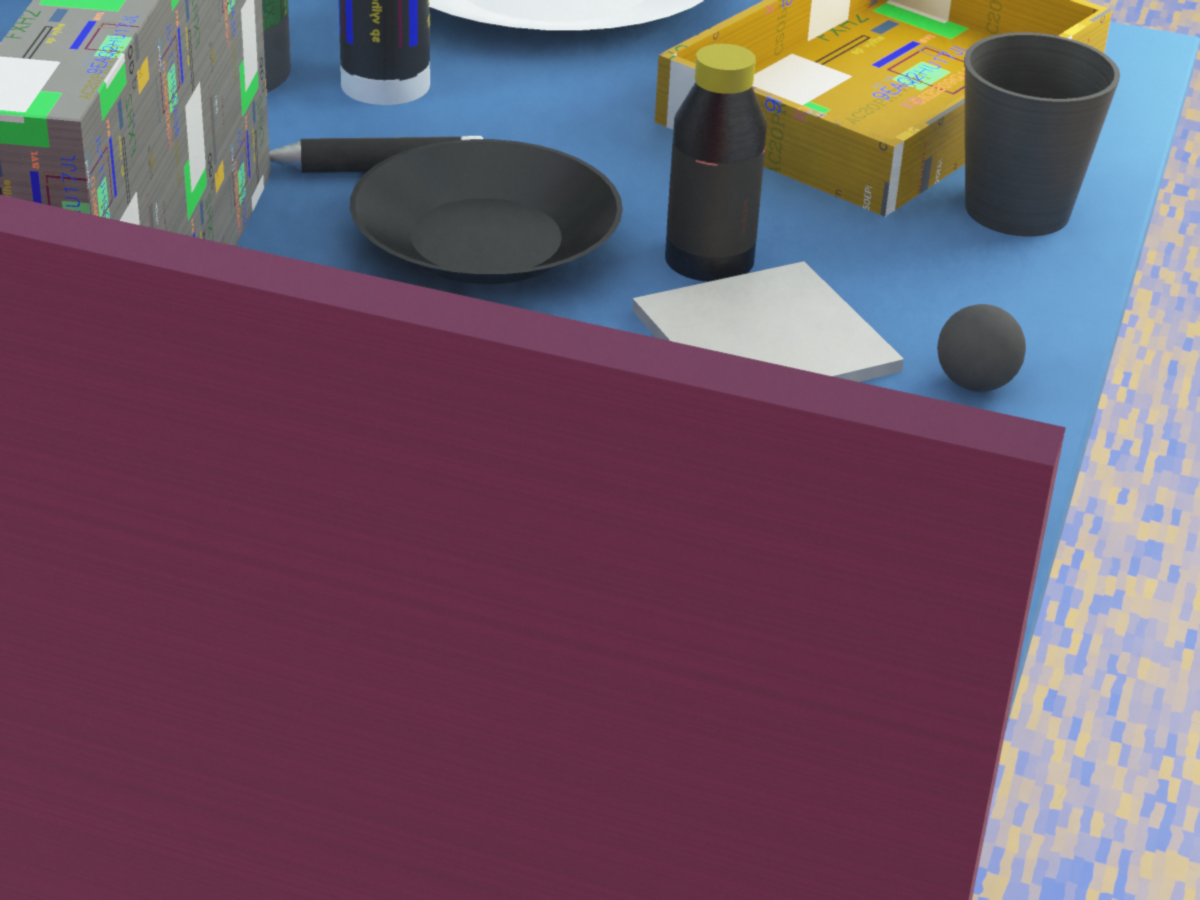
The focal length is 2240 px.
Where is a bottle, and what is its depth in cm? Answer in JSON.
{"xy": [716, 168], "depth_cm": 113.8}
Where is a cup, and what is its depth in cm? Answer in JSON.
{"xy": [1029, 134], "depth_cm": 118.4}
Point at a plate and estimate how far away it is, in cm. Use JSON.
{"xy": [486, 209], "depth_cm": 122.1}
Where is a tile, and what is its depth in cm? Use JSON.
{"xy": [772, 323], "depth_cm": 113.2}
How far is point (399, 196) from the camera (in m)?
1.212
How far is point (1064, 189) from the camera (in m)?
1.213
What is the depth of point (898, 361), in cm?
111.0
